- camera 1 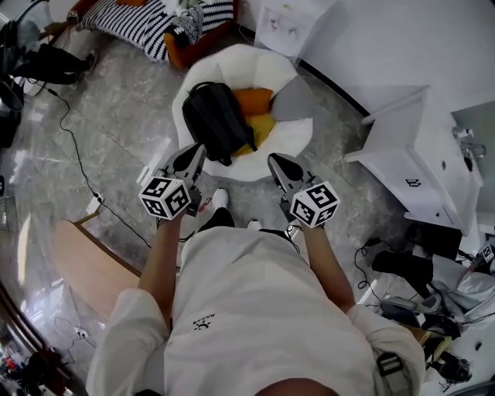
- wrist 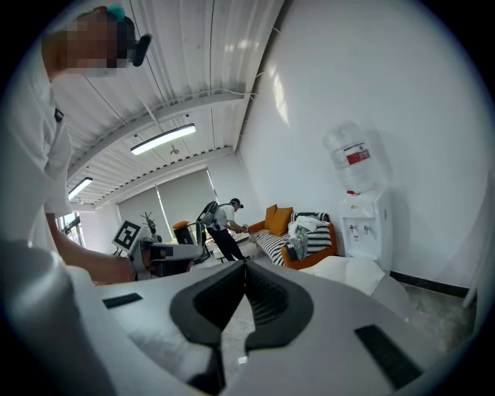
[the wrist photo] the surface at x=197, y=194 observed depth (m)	3.20
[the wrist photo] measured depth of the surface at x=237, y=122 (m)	2.22
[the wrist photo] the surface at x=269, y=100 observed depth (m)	1.31
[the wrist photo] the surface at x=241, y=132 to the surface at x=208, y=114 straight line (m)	1.01
